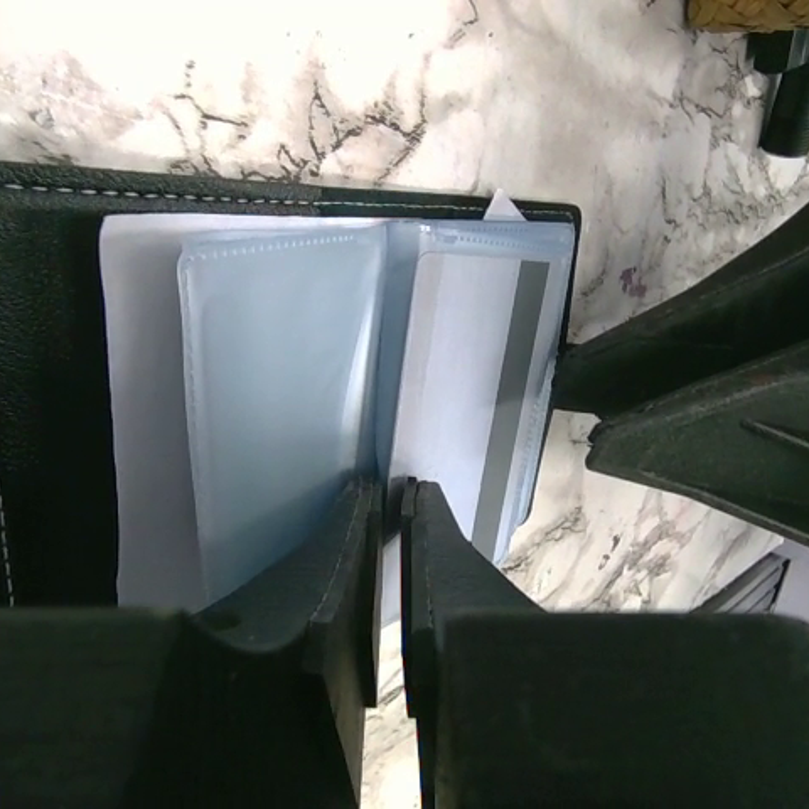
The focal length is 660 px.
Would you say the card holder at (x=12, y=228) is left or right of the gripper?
left
